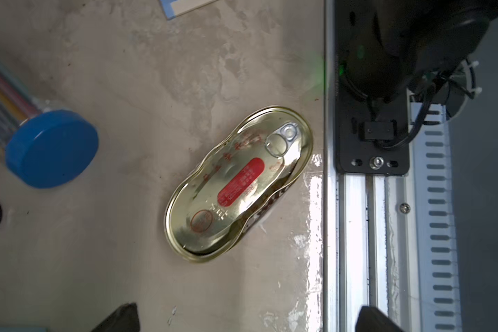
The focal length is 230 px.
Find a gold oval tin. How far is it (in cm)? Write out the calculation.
Pixel: (252, 166)
Edge pixels: (173, 249), (300, 115)
Size in pixels = sqrt((300 - 173)^2 + (249 - 115)^2) = 185 px
Physical size ≈ 14.6 cm
Depth = focal length * physical size / size in pixels = 230 * 14.6 / 185 = 18.2 cm
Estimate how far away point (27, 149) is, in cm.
16.7
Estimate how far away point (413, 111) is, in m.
0.235
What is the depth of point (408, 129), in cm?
23.3
